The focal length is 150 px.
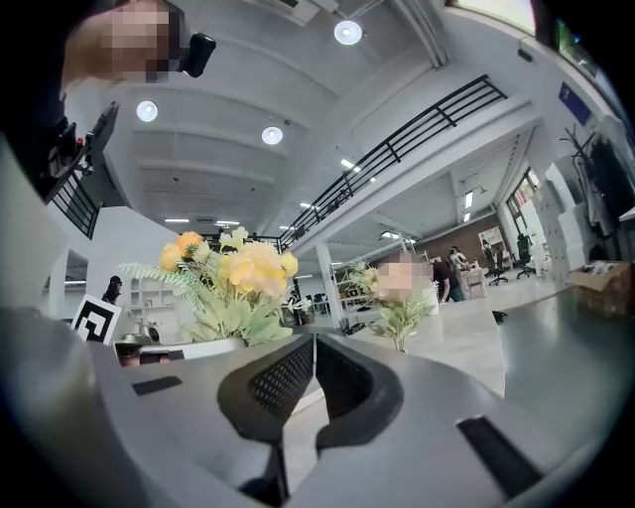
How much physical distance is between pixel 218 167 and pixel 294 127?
2.94 meters

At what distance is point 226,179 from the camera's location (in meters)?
4.82

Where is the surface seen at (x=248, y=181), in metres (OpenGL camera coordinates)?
(-2.741, 3.098, -5.229)

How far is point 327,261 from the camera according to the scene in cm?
376.9

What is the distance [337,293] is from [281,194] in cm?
461.2

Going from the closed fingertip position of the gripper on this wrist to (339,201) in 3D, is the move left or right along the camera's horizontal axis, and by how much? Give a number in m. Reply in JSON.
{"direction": "right", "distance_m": 0.573}

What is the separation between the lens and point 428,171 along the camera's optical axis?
6.092 ft

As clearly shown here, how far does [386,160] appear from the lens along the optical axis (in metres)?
2.57

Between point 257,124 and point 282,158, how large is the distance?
4.874ft

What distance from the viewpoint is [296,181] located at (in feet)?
16.78

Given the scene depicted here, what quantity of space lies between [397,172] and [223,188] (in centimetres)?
610.7

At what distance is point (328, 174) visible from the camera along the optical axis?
18.093 feet

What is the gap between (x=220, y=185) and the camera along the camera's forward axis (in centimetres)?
494.9

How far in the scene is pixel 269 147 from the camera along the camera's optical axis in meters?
4.18

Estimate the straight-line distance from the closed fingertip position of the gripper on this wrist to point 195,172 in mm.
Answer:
6666

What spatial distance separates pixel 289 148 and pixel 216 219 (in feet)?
16.50

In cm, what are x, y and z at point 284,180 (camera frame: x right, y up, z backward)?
(-132.7, 312.8, -543.4)

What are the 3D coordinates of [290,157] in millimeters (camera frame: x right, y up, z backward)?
(-1016, 3748, -4834)

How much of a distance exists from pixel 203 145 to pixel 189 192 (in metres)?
2.29

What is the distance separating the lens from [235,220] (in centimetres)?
713.8
